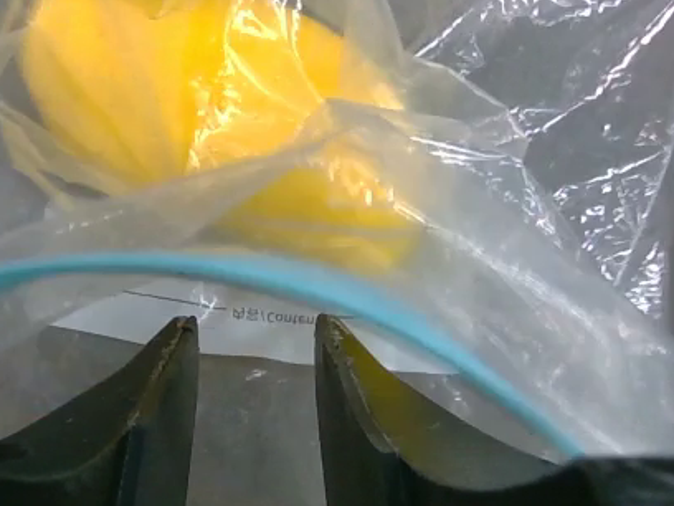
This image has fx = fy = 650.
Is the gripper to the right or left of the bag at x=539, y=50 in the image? left
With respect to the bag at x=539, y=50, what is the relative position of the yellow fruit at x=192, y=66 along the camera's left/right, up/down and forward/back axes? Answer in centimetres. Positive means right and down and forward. (-11.3, 2.1, -5.3)
